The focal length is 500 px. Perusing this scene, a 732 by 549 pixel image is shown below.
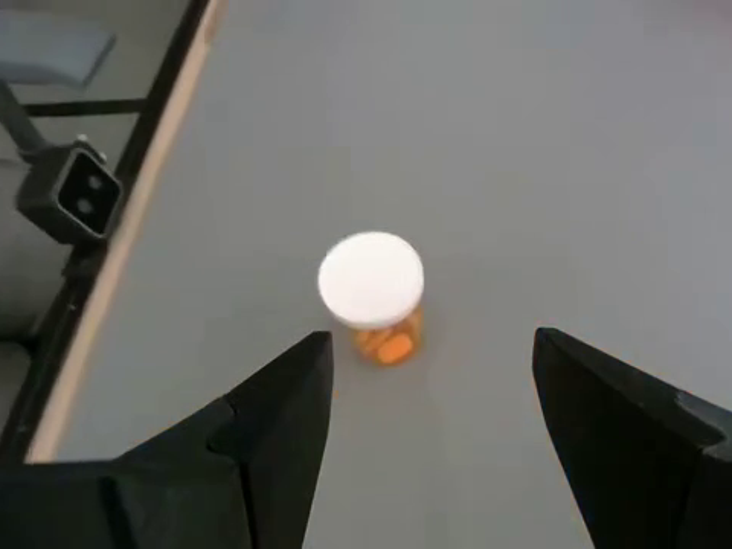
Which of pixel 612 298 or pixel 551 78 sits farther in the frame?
pixel 551 78

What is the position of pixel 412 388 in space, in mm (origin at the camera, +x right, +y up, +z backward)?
(26, -62, -269)

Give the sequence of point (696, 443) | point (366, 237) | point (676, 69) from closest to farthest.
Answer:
point (696, 443), point (366, 237), point (676, 69)

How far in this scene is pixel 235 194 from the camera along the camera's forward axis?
1.178 ft

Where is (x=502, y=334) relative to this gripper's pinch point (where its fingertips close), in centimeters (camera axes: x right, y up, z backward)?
(5.8, -1.5, -16.5)

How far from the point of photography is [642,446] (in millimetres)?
70

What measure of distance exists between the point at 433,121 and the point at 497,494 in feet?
0.813

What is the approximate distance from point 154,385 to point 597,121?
330 millimetres

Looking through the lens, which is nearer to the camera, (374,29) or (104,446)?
(104,446)

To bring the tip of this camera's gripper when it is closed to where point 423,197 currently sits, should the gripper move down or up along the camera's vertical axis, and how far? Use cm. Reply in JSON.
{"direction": "up", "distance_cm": 6.9}

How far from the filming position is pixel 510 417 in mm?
252

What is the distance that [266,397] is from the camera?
7.7 centimetres

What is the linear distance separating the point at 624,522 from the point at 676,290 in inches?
9.11

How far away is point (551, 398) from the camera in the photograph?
0.104 meters

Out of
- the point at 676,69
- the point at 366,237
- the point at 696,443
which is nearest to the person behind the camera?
the point at 696,443

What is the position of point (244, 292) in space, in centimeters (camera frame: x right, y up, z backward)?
(-7.6, -1.1, -31.9)

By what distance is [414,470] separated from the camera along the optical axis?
0.818 feet

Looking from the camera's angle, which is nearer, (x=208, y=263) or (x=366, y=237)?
(x=366, y=237)

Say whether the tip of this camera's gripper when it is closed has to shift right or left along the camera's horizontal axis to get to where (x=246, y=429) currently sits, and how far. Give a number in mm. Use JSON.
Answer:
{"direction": "left", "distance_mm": 34}

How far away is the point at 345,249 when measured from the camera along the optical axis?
0.780 ft

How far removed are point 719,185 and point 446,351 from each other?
19.7cm

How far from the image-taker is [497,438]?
9.78 inches

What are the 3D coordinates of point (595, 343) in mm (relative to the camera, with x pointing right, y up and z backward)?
(124, -37, -260)

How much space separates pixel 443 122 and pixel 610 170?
119 millimetres

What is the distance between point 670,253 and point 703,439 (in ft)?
0.832

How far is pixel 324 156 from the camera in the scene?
1.178 feet

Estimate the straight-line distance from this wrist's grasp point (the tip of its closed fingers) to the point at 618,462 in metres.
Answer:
0.040
